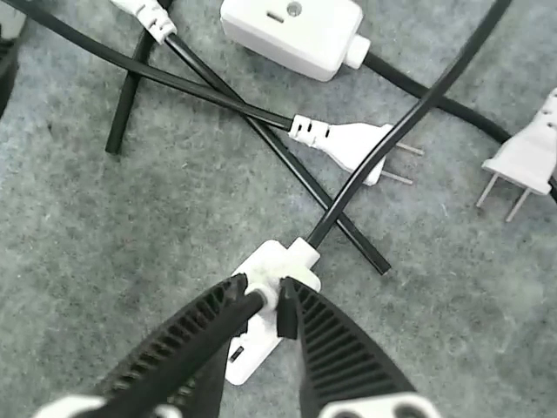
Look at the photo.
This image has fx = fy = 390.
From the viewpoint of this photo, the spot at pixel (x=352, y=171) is 147 mm away.
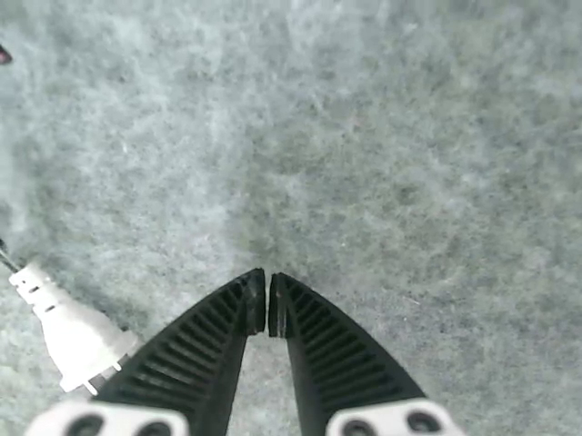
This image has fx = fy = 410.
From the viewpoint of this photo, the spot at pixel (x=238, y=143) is 111 mm away.
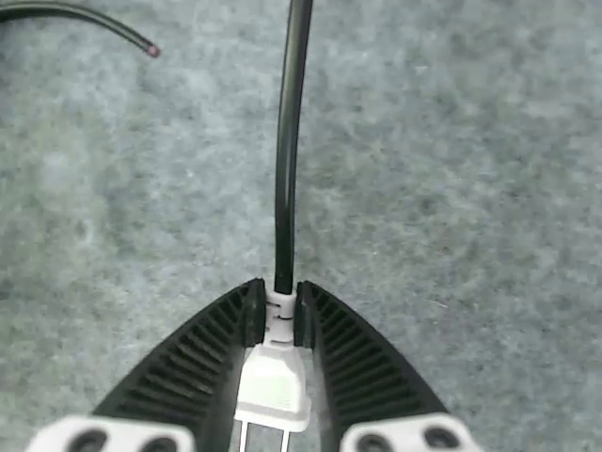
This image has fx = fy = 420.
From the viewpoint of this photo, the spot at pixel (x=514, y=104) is 132 mm away.
